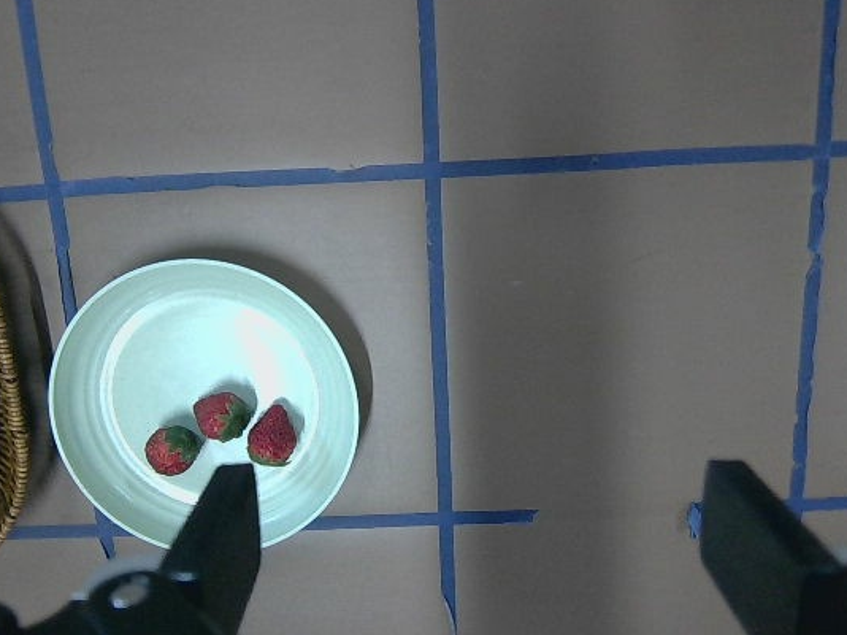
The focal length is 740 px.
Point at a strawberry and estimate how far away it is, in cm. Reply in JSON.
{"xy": [273, 434], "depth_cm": 47.0}
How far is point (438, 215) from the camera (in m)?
0.463
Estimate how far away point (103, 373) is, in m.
0.475
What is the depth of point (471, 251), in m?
0.468
